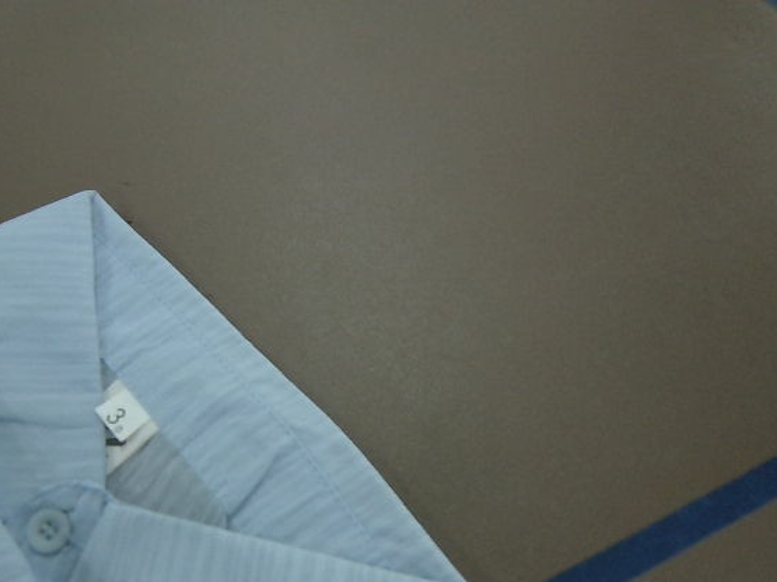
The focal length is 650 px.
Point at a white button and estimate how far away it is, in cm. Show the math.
Pixel: (46, 525)
Opposite edges: (49, 509), (49, 553)
Apparent size = 553 − 509 = 44 px
Physical size ≈ 1.2 cm
Distance = focal length × physical size ÷ apparent size = 650 × 1.2 ÷ 44 = 17.7 cm
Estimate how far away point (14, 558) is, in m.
0.172
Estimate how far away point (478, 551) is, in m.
0.182
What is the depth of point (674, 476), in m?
0.192
